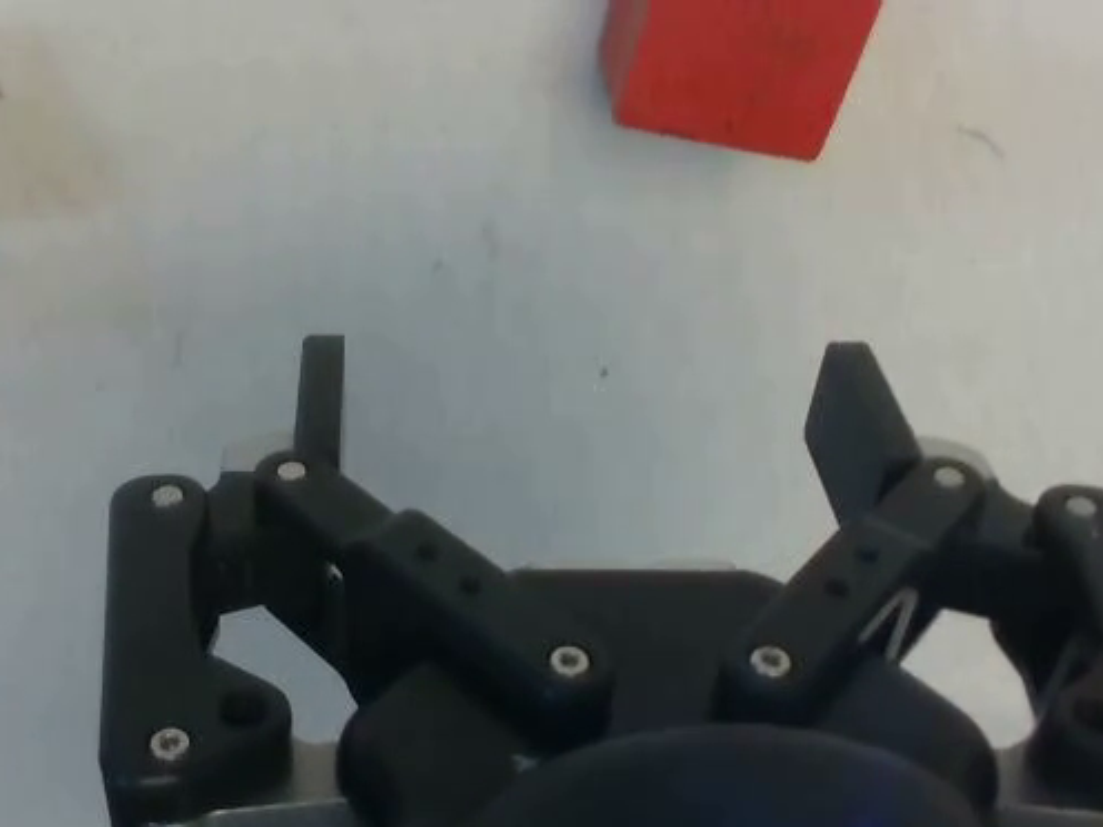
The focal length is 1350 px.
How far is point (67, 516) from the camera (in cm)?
44.7
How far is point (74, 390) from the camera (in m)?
0.415
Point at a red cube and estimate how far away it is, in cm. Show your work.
Location: (737, 65)
Edges: (603, 81), (850, 81)
Size in the image = 850 − 603 = 247 px
True size ≈ 5.5 cm
Distance from the camera = focal length × true size / size in the image = 1350 × 5.5 / 247 = 30.1 cm
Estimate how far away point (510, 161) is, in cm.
36.5
